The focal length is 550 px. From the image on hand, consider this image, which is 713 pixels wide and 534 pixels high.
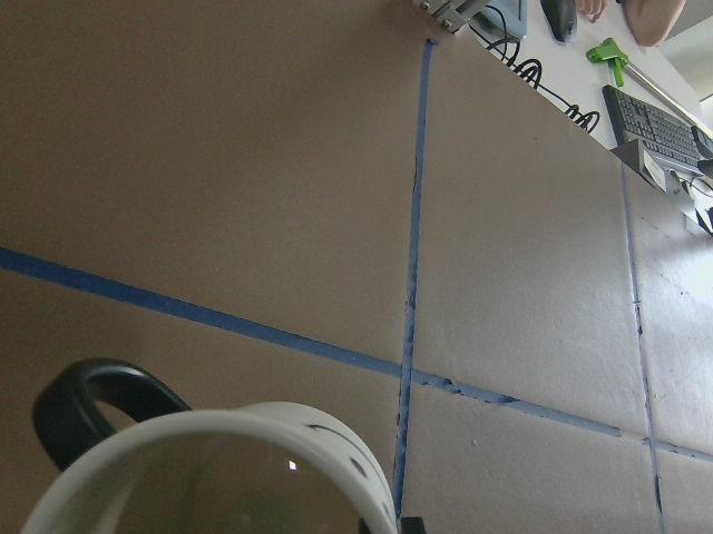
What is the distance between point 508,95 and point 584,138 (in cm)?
14.5

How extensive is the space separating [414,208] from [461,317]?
10.1cm

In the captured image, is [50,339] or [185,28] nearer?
[50,339]

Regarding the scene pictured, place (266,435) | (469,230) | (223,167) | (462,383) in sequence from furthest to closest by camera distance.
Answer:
(469,230), (462,383), (223,167), (266,435)

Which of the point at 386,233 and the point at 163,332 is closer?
the point at 163,332

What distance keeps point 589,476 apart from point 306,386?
31.8cm

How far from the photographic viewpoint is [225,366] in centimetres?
32.9

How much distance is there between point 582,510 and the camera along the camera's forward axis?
50.4 cm

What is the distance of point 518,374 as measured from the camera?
49.4 cm

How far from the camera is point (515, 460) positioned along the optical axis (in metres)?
0.47

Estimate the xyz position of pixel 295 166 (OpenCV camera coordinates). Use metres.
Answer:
(-0.079, -0.073, 0.397)

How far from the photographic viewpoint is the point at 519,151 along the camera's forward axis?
58.8 centimetres

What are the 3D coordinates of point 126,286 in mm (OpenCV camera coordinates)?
(-156, 11, 304)

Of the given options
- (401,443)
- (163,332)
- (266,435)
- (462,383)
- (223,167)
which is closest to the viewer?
(266,435)

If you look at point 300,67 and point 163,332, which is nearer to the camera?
point 163,332

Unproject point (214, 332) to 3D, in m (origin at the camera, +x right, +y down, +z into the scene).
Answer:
(-0.115, 0.040, 0.330)

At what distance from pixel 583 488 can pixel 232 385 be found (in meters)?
0.36

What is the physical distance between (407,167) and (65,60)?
0.26 meters

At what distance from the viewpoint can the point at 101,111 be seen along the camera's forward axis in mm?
319

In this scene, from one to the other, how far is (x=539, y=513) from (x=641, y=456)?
0.19 metres

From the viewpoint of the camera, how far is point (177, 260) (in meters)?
0.33

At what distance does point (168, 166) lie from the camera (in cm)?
33.6

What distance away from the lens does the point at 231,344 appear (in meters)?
0.33
